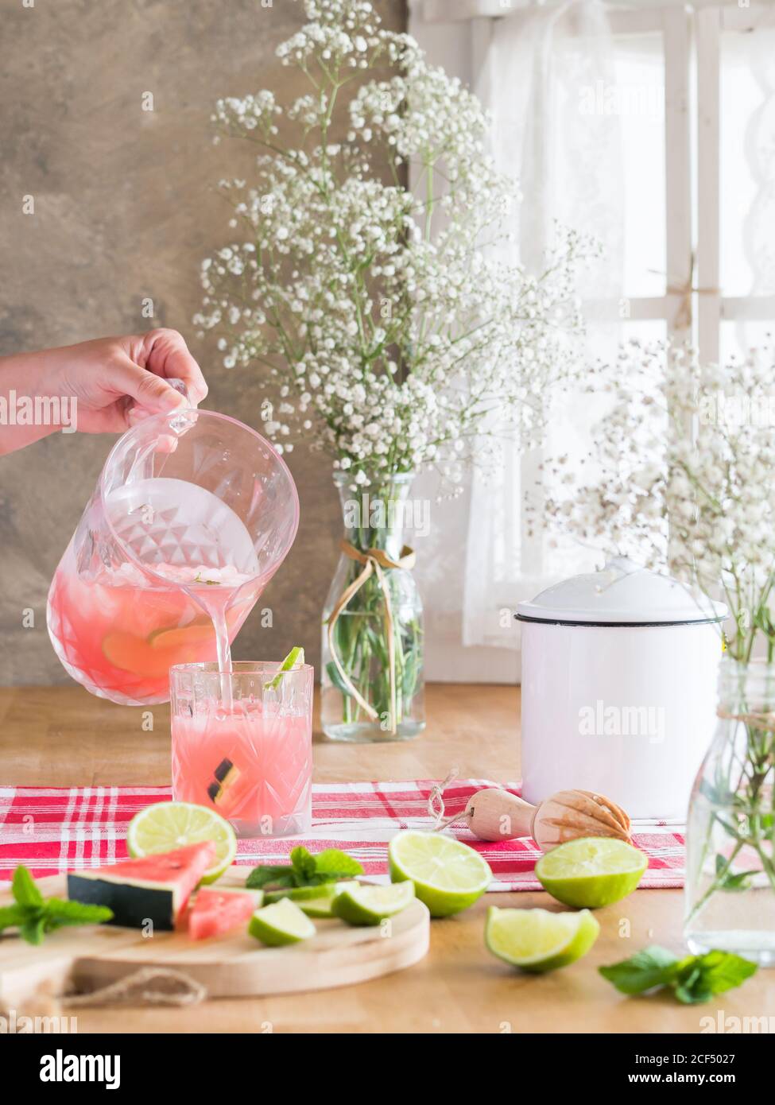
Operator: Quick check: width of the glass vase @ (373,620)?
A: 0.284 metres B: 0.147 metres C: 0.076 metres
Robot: C
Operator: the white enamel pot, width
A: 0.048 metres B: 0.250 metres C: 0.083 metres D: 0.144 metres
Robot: D
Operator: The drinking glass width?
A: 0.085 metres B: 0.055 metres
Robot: A
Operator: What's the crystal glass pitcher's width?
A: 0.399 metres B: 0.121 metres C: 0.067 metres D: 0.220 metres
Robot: B
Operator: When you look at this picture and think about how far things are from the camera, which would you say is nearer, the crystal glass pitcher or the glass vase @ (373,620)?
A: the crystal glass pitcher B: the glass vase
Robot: A
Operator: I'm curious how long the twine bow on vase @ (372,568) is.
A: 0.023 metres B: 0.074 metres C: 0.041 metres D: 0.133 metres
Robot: D
